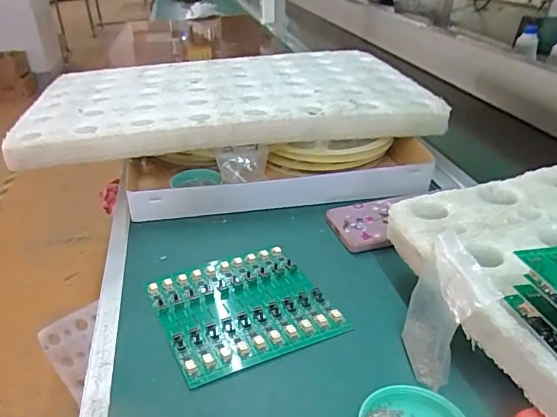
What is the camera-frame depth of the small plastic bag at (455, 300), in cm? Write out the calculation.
Edge pixels: (477, 260), (411, 367)
Real size across the line of sight: about 8.5 cm
Size in the image = sqrt((477 - 411)^2 + (367 - 260)^2) = 126 px
Focal length: about 460 px
Depth = focal length * real size / size in the image = 460 * 8.5 / 126 = 31.0 cm
